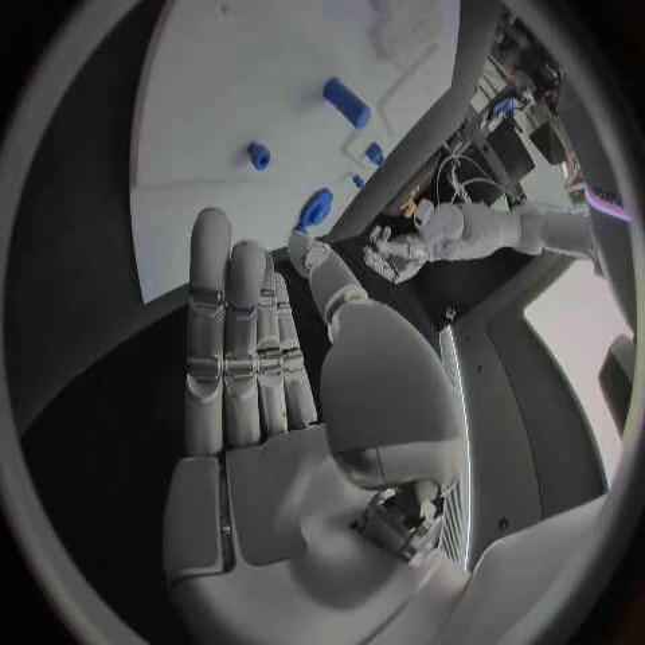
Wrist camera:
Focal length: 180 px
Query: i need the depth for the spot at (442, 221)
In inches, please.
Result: around 12.2 in
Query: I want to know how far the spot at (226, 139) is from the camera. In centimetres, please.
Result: around 9.0 cm
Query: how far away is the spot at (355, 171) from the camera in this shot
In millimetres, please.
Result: around 263 mm
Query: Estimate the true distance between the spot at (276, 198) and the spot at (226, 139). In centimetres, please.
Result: around 9.9 cm
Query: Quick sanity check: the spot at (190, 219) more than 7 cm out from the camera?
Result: yes
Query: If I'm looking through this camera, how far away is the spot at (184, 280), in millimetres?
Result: around 163 mm
